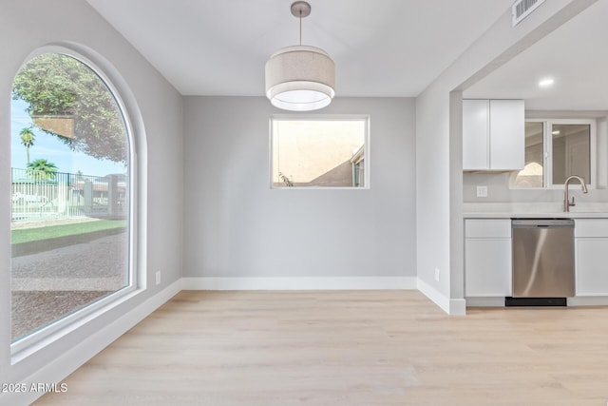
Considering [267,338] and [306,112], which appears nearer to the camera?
[267,338]

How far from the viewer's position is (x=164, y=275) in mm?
3389

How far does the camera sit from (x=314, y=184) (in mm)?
4020

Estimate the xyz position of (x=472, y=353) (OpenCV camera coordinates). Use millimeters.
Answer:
(1223, 1088, 2252)

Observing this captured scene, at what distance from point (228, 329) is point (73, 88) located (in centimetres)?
217

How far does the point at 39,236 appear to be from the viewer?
74.1 inches

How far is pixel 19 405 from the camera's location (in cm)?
157

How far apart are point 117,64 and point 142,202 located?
3.91 feet

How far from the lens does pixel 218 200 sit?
3910 millimetres

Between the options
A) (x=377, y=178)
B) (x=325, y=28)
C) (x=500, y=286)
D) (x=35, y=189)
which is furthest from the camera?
(x=377, y=178)

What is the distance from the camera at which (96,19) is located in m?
2.20

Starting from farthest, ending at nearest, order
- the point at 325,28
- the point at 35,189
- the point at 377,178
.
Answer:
1. the point at 377,178
2. the point at 325,28
3. the point at 35,189

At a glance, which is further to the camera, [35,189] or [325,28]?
[325,28]

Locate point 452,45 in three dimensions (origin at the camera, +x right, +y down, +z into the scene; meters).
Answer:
(1.26, -1.33, 2.63)

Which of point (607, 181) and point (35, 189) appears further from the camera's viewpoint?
point (607, 181)

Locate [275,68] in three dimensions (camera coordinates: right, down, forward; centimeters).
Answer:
(-19, -88, 203)

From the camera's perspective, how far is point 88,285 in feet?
7.63

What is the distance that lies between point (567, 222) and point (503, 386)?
7.38 feet

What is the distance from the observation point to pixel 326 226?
3934mm

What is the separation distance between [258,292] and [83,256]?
1969mm

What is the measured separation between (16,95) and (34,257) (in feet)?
3.02

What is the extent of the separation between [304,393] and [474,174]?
345 cm

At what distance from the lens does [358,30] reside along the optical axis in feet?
7.91
